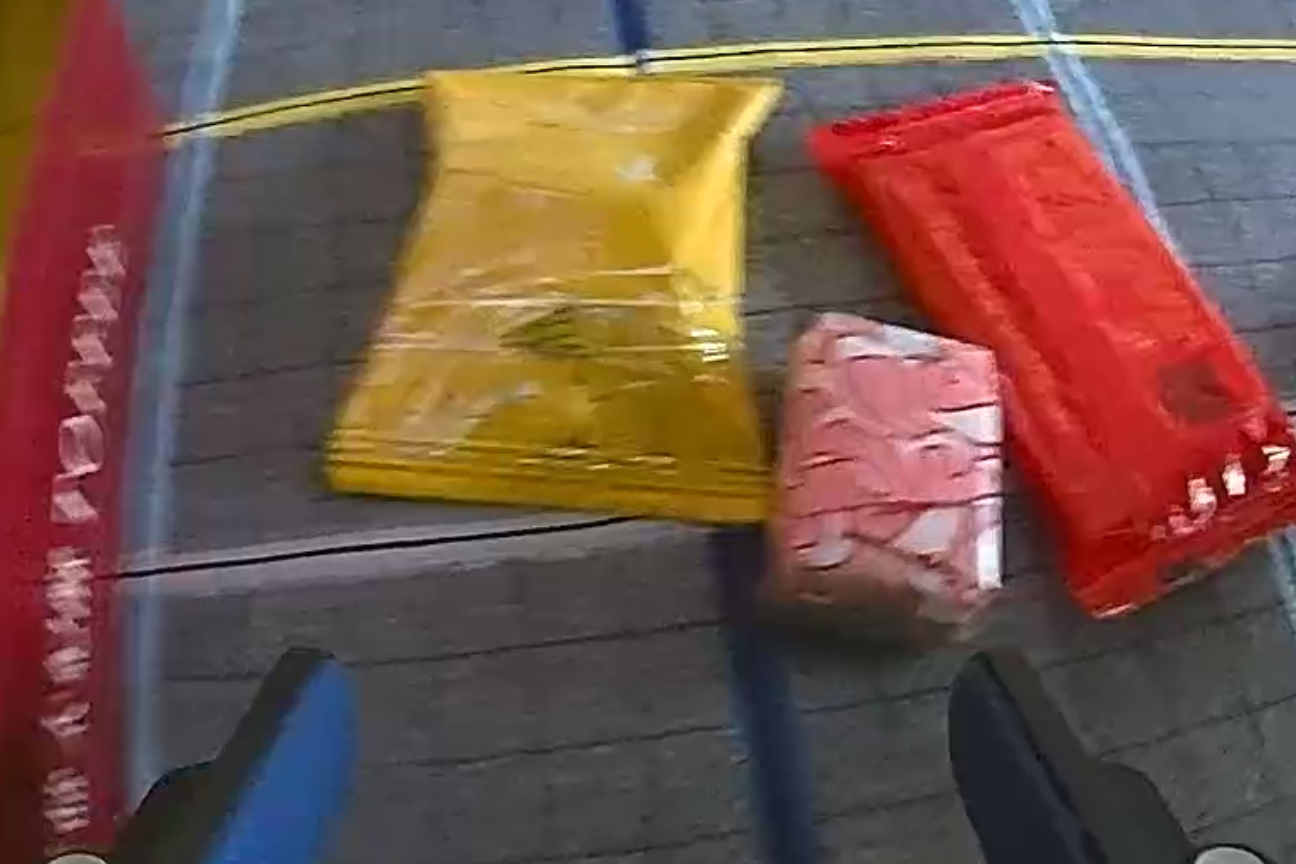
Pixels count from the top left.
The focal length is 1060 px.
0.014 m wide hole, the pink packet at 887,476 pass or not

No.

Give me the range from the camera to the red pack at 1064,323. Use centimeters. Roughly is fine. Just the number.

18

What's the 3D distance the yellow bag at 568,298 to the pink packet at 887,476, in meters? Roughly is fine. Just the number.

0.06

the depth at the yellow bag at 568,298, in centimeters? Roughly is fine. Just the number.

18

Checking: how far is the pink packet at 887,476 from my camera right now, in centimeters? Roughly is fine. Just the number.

15

